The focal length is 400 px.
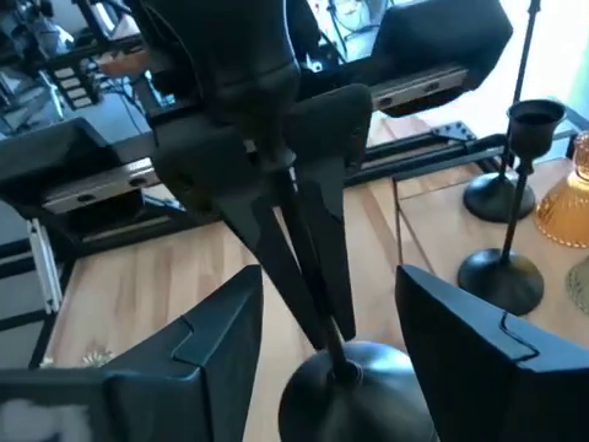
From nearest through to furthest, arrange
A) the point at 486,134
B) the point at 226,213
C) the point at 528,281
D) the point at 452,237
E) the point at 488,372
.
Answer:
the point at 488,372 < the point at 226,213 < the point at 528,281 < the point at 452,237 < the point at 486,134

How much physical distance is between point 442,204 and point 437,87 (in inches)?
12.09

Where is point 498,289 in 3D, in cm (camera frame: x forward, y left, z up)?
(33.6, -17.4, -5.8)

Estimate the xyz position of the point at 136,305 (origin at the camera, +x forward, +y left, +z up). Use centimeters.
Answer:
(62.4, 24.5, -13.1)

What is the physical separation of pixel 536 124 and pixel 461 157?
17.87 inches

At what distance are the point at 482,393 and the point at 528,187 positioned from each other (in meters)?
0.41

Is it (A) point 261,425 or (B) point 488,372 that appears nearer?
(B) point 488,372

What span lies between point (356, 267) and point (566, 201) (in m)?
0.29

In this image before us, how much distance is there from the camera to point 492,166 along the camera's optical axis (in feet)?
2.19

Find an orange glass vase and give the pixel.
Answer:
[583, 184]

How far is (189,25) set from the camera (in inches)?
4.30

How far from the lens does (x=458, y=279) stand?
36.4cm

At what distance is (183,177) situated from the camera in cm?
12.9

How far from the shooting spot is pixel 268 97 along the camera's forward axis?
0.393 ft

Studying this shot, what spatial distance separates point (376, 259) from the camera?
1.940 ft

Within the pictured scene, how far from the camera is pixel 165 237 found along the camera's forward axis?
72.5cm

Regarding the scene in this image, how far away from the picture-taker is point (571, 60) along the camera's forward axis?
235.0 centimetres

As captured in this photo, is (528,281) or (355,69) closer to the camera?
(355,69)
